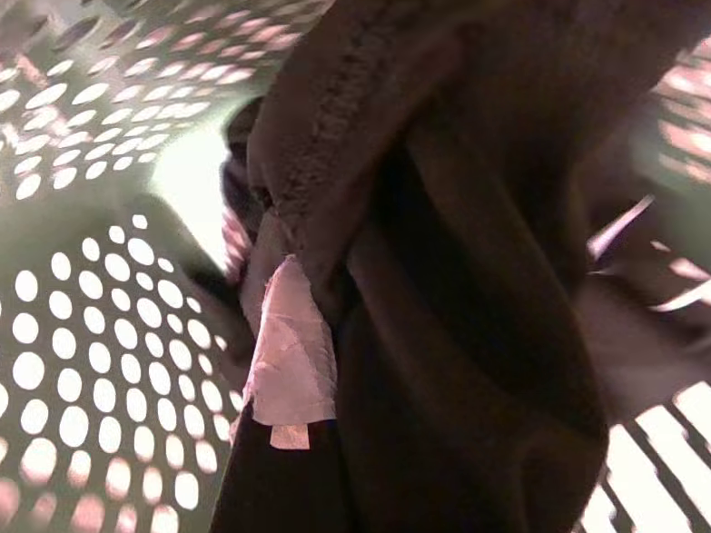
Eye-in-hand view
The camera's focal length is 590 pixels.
The surface at 200,368 further away than the surface at 97,528?
a. Yes
b. No
a. Yes
Please tell me the depth of the surface at 143,340 as seen from the camera.
a. 37 centimeters
b. 18 centimeters
a. 37 centimeters
How far away does the surface at 149,471 sit from the point where this was shot?
a. 65 centimeters
b. 34 centimeters
b. 34 centimeters
So how far away from us is the surface at 8,407 in this picture?
a. 28 centimeters
b. 13 centimeters
c. 3 centimeters
d. 6 centimeters
a. 28 centimeters
Work out how far the surface at 100,363 is from the camera's viewpoint.
a. 68 centimeters
b. 34 centimeters
c. 137 centimeters
b. 34 centimeters
